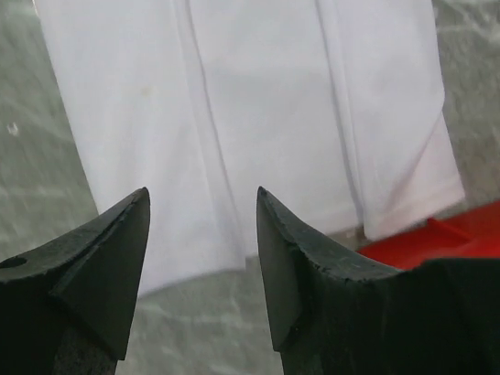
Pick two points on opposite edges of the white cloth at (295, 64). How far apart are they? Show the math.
Actual span ≈ 27.2 cm
Endpoints: (68, 118), (434, 32)
Apparent span = √((434 - 68)² + (118 - 32)²) = 376 px
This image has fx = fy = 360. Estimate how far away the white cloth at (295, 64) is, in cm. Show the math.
Distance from the camera = focal length × actual span / apparent span = 360 × 27.2 / 376 = 26.0 cm
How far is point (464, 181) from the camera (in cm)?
28.1
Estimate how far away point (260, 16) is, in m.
0.251
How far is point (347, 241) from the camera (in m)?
0.283
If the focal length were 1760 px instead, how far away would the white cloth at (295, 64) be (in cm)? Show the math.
Distance from the camera = focal length × actual span / apparent span = 1760 × 27.2 / 376 = 127.3 cm
